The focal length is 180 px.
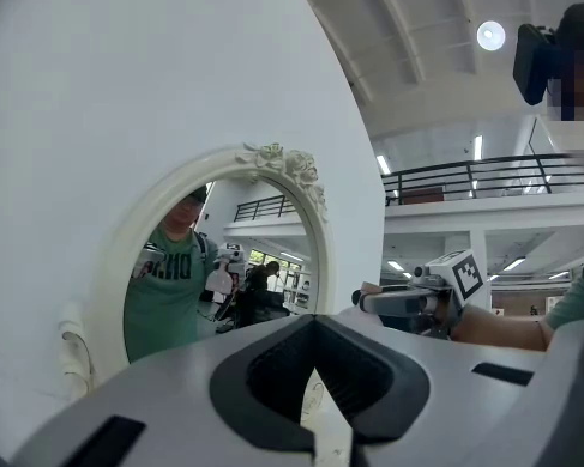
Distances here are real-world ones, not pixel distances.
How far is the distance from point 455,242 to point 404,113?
3.440 metres

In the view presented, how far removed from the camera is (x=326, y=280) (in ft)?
1.653

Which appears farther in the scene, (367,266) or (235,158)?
(367,266)

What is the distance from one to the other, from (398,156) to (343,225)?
5185 millimetres

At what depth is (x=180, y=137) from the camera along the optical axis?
0.240 meters

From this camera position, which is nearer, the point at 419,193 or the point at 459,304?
the point at 459,304

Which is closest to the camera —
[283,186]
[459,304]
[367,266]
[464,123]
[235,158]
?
[459,304]

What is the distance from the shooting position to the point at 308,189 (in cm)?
43.1

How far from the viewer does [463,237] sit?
2.156m

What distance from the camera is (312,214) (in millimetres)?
472

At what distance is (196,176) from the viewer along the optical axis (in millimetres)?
252

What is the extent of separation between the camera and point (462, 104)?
8.410ft

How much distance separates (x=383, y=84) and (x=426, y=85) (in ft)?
3.741

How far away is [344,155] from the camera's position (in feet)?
2.148

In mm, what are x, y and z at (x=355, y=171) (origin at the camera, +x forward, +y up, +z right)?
(732, 272, 274)

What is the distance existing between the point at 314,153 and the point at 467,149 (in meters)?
5.700

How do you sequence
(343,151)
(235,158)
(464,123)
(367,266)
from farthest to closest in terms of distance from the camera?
1. (464,123)
2. (367,266)
3. (343,151)
4. (235,158)

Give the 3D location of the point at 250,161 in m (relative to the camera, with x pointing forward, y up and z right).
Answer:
(0.317, 0.131, -0.079)

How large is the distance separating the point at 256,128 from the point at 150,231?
0.268 m

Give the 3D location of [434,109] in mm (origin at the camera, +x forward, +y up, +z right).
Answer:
(3018, 3058, 3379)

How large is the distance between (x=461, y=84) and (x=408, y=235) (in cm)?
419.2

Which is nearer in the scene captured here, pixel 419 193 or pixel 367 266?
pixel 367 266

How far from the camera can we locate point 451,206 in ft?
7.019
